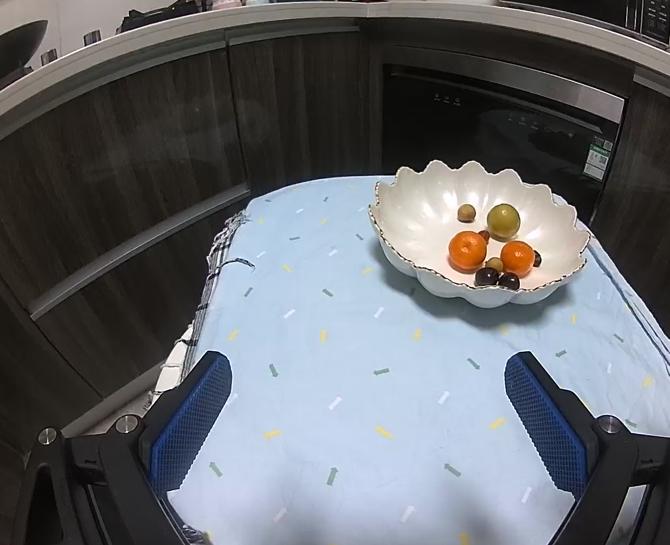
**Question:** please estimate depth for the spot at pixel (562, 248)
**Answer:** About 35.7 centimetres.

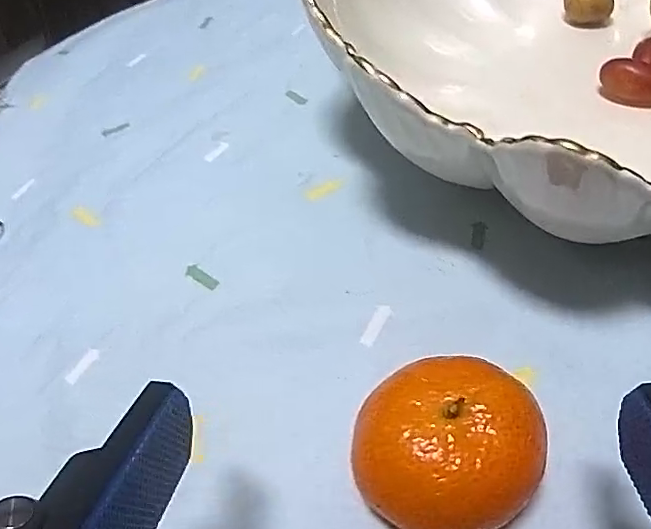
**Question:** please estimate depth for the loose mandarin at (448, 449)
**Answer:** About 12.3 centimetres.

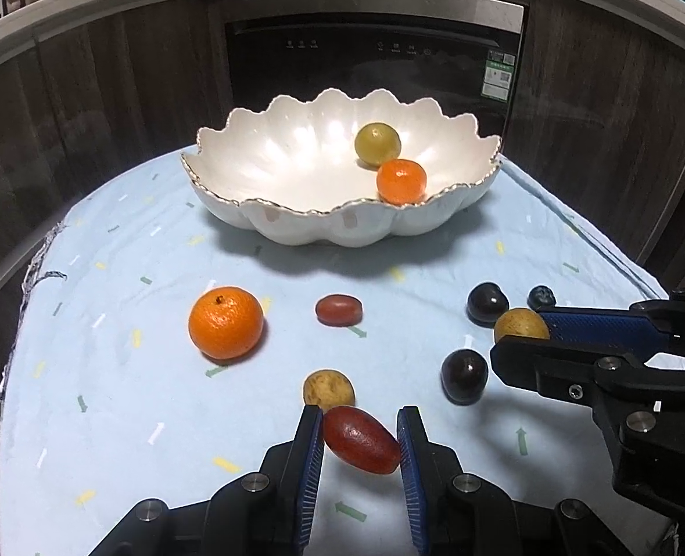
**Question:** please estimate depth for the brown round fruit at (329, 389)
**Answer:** About 16.7 centimetres.

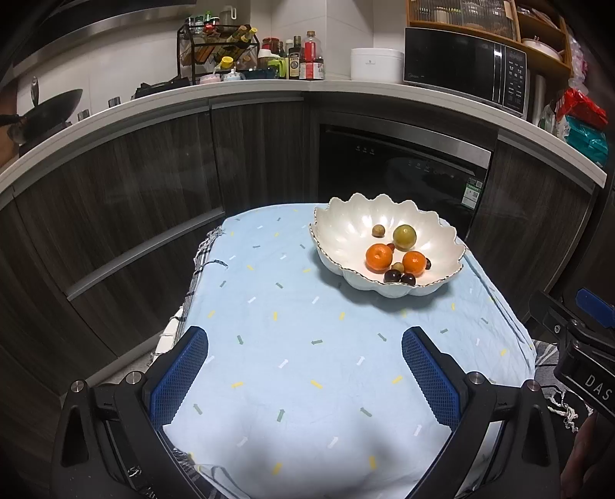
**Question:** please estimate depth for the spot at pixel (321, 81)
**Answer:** About 61.8 centimetres.

